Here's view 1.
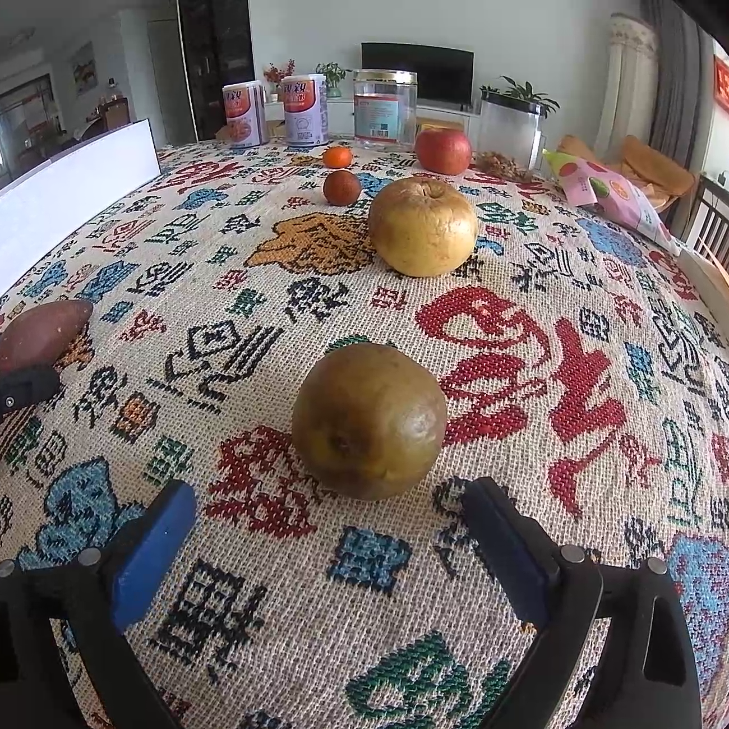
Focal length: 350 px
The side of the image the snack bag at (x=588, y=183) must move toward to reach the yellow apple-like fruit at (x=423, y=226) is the left.
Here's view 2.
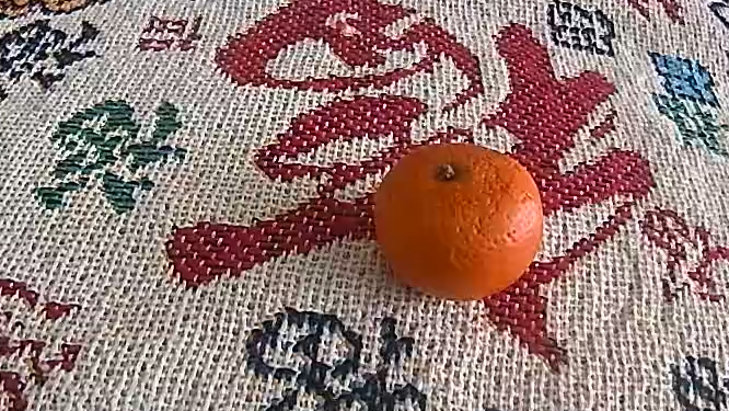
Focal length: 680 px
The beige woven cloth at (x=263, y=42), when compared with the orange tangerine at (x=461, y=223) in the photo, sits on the left.
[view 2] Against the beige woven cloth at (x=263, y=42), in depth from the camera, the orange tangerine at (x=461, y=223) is closer.
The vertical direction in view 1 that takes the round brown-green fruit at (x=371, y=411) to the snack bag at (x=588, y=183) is up.
